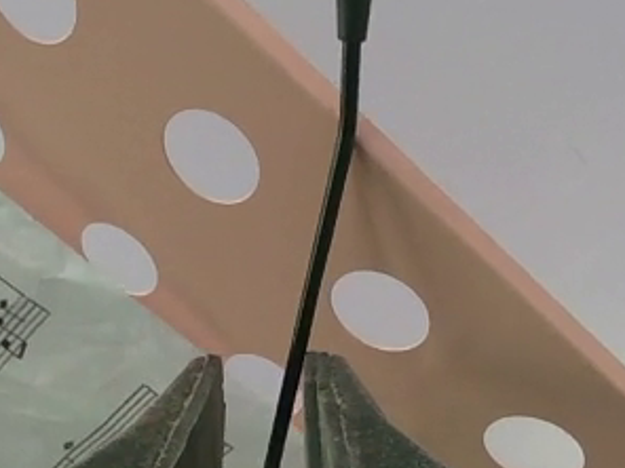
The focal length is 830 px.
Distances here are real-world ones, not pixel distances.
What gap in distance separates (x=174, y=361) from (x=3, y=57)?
0.080 meters

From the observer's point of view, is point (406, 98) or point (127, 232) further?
point (406, 98)

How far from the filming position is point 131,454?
3.85 inches

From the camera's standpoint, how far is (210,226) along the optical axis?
0.167 meters

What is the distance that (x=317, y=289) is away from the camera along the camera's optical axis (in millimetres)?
158

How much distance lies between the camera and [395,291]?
157mm

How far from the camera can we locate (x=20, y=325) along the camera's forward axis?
0.641ft

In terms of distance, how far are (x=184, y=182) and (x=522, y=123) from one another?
0.529 m

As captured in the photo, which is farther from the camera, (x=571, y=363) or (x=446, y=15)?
(x=446, y=15)

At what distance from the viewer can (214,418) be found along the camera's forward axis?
5.48 inches

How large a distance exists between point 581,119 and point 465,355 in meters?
0.520

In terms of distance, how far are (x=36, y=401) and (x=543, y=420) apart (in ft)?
0.393

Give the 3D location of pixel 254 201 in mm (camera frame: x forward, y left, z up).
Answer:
(157, 11, 6)

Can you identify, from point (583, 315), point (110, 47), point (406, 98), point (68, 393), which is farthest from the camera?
point (583, 315)

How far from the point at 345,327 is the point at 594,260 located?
596mm

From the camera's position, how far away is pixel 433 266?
0.148m

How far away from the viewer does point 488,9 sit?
0.595m

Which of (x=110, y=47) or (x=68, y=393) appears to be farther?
(x=68, y=393)

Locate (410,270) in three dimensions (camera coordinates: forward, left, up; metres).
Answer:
(0.152, -0.018, -0.007)

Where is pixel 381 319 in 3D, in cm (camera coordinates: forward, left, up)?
(16.3, -1.4, -1.7)

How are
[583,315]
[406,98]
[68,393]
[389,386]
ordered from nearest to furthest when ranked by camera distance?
[389,386]
[68,393]
[406,98]
[583,315]

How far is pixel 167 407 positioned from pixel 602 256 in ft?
2.140

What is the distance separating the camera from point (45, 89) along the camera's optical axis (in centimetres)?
16.2
